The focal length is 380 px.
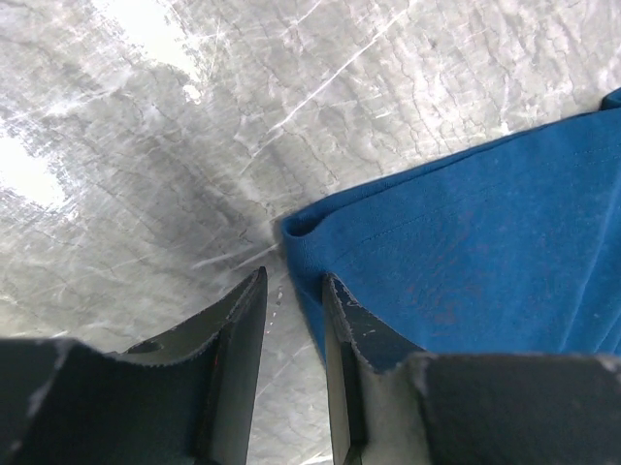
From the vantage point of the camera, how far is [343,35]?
13.9 centimetres

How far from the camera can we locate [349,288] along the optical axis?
0.174 metres

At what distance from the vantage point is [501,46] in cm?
16.7

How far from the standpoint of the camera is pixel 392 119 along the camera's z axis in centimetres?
15.8

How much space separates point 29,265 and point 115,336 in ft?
0.126

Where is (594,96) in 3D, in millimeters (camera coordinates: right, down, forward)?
(153, -74, 201)

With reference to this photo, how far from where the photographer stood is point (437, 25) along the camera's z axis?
0.499 ft

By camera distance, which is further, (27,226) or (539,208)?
(539,208)

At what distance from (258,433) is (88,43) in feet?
0.571

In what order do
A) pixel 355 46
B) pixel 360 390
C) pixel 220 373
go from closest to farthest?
1. pixel 360 390
2. pixel 220 373
3. pixel 355 46

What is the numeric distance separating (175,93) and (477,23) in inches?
5.05

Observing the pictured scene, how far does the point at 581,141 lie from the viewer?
0.653 ft

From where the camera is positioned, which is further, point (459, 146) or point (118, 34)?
point (459, 146)

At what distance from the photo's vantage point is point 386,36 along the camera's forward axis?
145 millimetres

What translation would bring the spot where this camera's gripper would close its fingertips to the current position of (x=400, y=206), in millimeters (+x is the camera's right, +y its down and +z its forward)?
(47, -30, 21)

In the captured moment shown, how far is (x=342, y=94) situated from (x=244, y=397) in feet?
0.366

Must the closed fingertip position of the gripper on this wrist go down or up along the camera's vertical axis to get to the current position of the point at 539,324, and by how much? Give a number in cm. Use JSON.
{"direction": "down", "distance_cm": 3.8}

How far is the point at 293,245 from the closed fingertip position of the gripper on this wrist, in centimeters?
1.4

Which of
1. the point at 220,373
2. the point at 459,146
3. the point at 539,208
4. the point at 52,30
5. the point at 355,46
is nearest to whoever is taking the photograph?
the point at 220,373

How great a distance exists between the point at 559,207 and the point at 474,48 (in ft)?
0.344

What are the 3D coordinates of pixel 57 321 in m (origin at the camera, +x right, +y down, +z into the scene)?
(-0.088, 0.030, 0.131)

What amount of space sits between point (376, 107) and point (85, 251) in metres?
0.121

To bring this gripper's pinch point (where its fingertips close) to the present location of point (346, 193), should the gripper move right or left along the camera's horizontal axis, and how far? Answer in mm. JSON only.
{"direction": "right", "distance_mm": 22}

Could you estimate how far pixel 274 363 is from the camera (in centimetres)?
17.3

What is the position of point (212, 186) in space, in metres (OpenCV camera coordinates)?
(-0.035, -0.018, 0.137)

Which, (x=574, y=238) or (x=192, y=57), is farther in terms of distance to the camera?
(x=574, y=238)

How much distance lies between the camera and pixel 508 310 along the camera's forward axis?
22.2 centimetres
